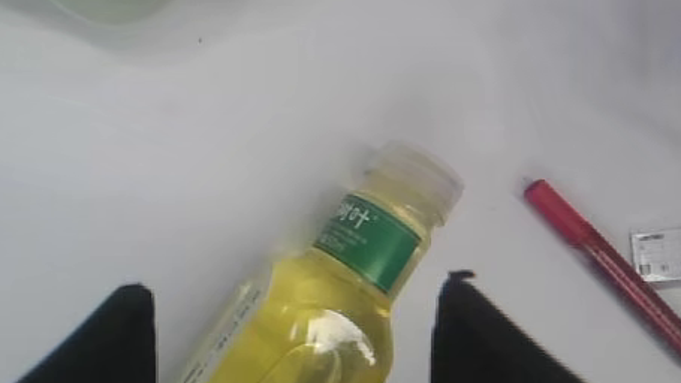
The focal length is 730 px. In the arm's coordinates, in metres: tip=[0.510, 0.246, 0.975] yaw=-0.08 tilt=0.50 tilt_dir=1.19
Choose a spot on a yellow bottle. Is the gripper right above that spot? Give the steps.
Yellow bottle: pixel (282, 376)
Where the gripper would land: (213, 260)
Gap right in the image ≈ 0.023 m
Gap up in the image ≈ -0.040 m
Image right, in the arm's axes = (cos(yaw), sin(yaw)) = (cos(-0.08), sin(-0.08)) = (0.997, -0.080)
Image up, in the arm's axes = (-sin(yaw), cos(yaw)) = (0.080, 0.997)
Move = gap right · image right + gap up · image up = 0.023 · (0.997, -0.080) + (-0.040) · (0.080, 0.997) = (0.020, -0.042) m
New position = tip + move = (0.510, 0.246) + (0.020, -0.042) = (0.530, 0.204) m
Distance to move = √(0.020² + (-0.042)²) = 0.047 m
Lined up (within 0.02 m)? 0.047 ≥ 0.02, so no
